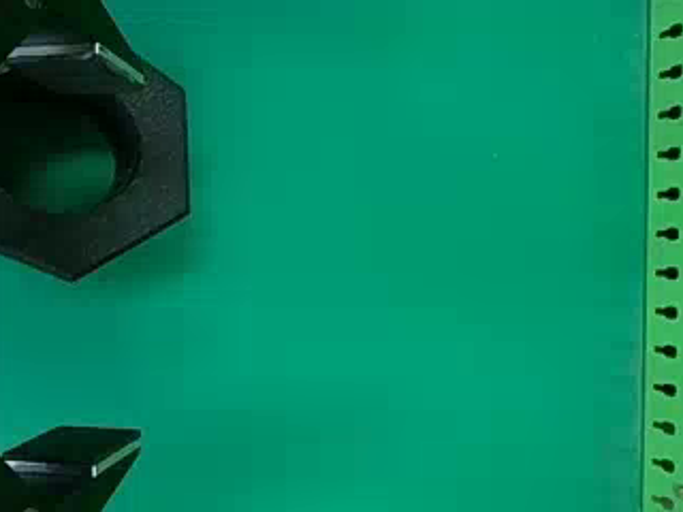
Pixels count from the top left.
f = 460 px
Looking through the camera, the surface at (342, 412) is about 0.524 m away.
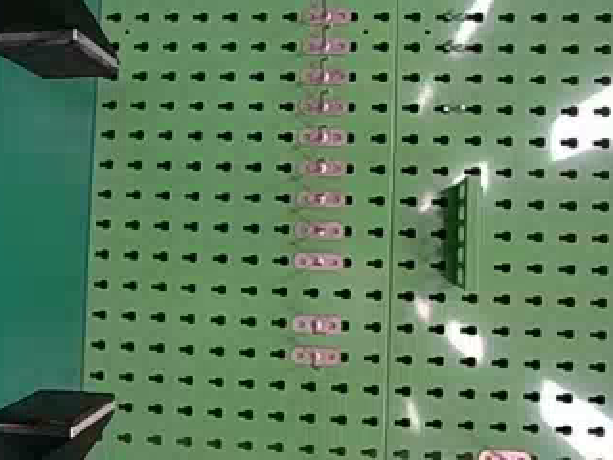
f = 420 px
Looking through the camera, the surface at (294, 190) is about 0.671 m away.
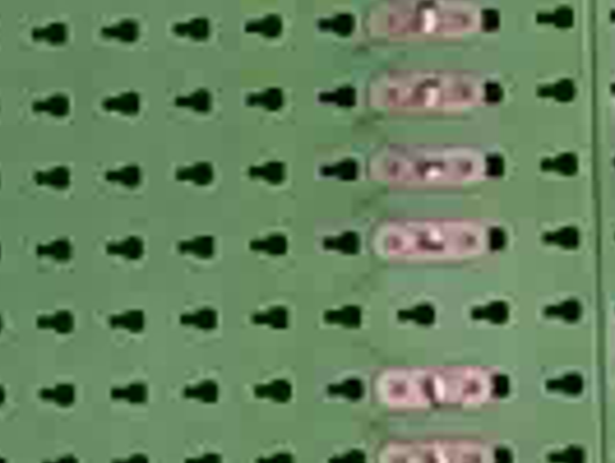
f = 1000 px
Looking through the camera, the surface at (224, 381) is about 0.703 m away.
